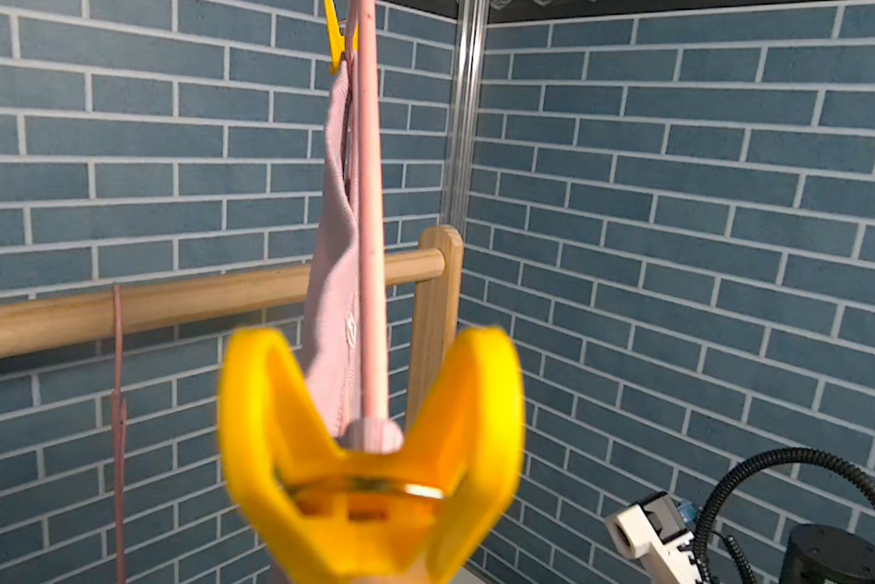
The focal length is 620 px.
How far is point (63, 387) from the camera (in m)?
0.67
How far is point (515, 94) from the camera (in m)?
0.93
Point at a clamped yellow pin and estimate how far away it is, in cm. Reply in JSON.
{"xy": [407, 487], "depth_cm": 7.7}
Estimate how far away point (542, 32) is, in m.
0.89
